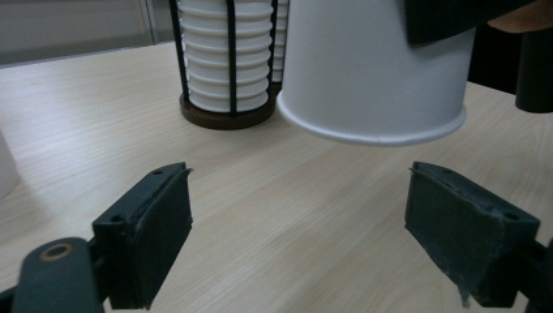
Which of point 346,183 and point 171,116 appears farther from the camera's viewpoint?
point 171,116

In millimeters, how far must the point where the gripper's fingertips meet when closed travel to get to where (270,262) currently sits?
79

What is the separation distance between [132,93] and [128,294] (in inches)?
12.77

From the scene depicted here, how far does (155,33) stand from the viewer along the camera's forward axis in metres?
1.613

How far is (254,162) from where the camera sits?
0.246m

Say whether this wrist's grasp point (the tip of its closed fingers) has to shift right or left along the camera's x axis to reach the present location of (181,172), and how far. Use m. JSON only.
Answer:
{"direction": "left", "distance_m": 0.039}

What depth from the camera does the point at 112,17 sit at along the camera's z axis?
56.20 inches

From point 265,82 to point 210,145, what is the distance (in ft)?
0.292

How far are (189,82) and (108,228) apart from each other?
0.245 meters

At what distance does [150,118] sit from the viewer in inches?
11.62

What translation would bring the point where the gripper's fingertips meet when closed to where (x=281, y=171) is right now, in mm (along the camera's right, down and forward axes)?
(-6, 5, 124)

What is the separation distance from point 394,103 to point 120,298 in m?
0.107

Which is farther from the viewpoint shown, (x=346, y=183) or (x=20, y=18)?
(x=20, y=18)

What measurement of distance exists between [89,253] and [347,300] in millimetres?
135

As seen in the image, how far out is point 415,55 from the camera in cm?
9.9

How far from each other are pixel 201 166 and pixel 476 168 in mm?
248

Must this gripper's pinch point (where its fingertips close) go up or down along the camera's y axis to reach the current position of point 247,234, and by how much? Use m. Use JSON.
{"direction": "down", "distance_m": 0.043}

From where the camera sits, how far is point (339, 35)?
101 mm

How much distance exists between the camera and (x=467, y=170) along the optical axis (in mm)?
257

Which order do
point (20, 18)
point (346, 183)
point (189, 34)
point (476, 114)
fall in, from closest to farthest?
1. point (346, 183)
2. point (189, 34)
3. point (476, 114)
4. point (20, 18)

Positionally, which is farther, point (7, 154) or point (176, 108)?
point (176, 108)

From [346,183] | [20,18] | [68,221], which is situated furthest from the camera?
[20,18]

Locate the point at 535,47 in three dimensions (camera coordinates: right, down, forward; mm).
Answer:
(153, -65, 167)

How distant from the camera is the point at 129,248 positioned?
63mm

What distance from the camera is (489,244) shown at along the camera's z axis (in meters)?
0.063

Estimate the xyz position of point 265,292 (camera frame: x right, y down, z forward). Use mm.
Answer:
(-6, 74, 153)

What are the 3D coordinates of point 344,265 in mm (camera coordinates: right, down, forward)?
(41, 65, 170)
